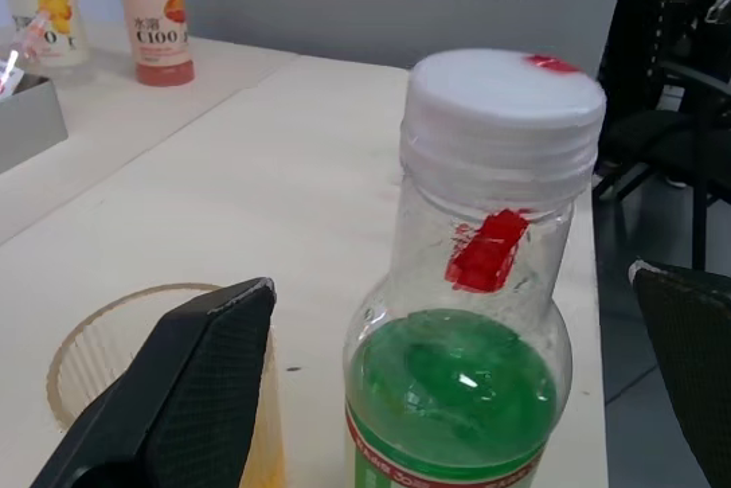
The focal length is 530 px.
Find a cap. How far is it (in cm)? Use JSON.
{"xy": [500, 124], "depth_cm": 9.1}
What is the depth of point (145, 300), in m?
0.19
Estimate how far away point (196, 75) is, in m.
0.62
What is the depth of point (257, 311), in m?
0.09
